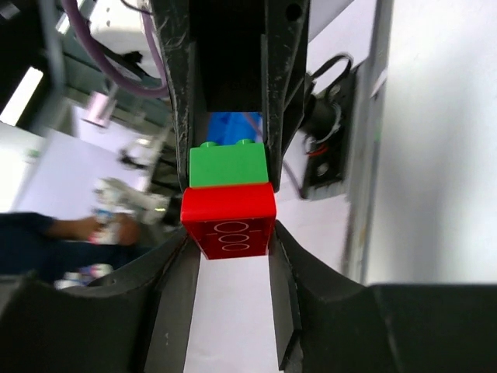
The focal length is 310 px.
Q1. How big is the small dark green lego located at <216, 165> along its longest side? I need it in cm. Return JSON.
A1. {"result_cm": 3.1}

